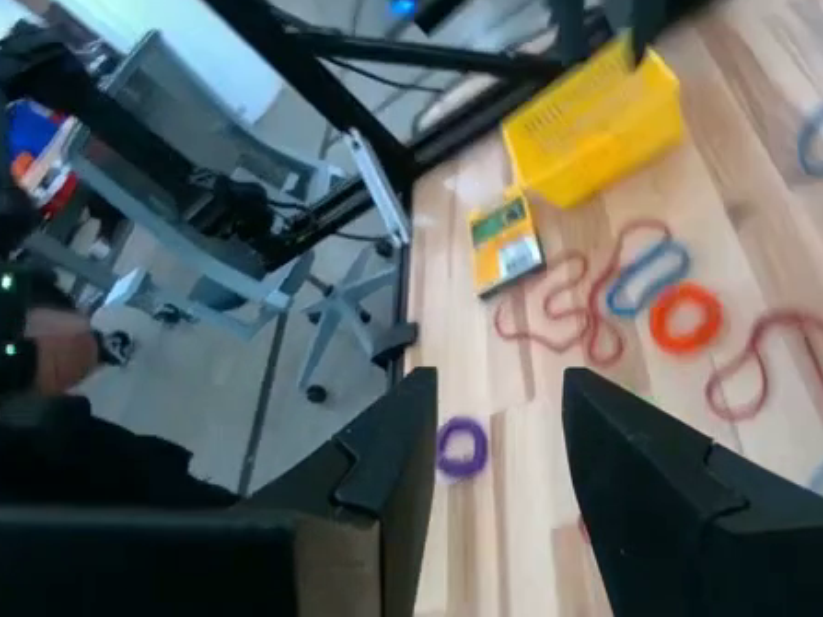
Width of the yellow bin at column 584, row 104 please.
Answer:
6.2 inches.
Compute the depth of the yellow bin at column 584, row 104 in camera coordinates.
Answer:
23.2 inches.
